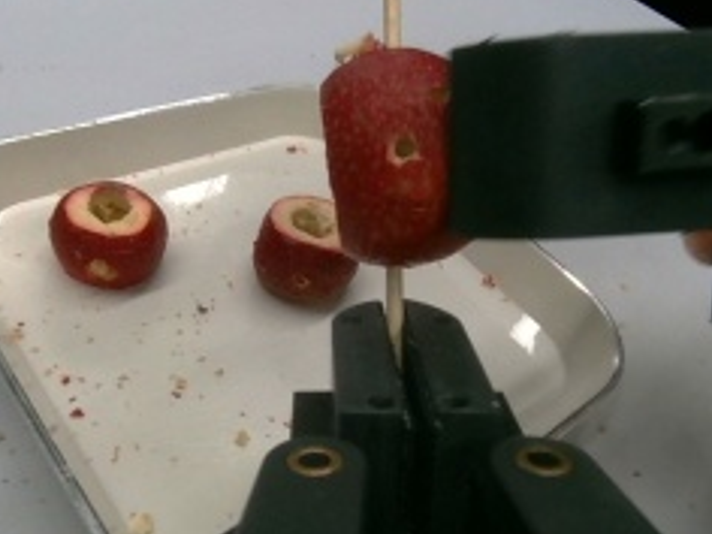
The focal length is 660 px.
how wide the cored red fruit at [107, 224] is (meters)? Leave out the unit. 0.029
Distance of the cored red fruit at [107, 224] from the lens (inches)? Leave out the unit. 6.5
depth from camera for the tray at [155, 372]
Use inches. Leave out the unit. 6.3
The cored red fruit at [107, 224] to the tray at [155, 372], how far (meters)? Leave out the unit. 0.040
